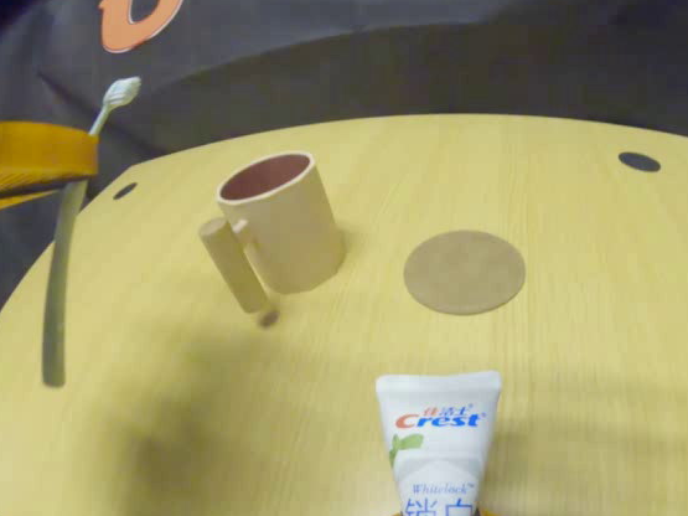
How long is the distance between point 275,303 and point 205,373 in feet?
0.265

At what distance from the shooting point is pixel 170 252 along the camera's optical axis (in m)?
0.416

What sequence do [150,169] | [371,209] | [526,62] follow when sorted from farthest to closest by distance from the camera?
[150,169] → [526,62] → [371,209]

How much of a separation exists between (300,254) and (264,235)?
0.033m

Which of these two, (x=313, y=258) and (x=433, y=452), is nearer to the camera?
(x=433, y=452)

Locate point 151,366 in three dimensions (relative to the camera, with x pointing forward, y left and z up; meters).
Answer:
(0.288, 0.162, -0.086)

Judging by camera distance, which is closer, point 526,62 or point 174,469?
point 174,469

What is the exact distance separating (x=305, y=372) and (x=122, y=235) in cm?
41.2

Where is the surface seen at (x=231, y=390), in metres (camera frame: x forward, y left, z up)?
(0.249, 0.080, -0.095)

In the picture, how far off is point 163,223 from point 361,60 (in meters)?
0.386

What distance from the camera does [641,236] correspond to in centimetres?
27.7

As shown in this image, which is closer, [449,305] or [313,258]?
[449,305]

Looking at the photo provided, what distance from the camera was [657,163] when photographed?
0.379 m

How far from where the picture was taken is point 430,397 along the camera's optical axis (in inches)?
5.47

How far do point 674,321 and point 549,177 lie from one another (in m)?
0.224

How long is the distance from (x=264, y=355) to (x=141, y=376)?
0.383 feet

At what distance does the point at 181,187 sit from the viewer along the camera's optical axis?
22.10 inches

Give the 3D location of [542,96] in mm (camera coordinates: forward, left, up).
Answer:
(510, -270, 297)

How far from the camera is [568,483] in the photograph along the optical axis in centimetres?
14.5

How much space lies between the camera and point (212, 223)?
24.1 cm

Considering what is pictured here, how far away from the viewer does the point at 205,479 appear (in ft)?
0.658

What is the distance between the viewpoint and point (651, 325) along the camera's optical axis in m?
0.206

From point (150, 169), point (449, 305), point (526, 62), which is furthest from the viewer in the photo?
point (150, 169)
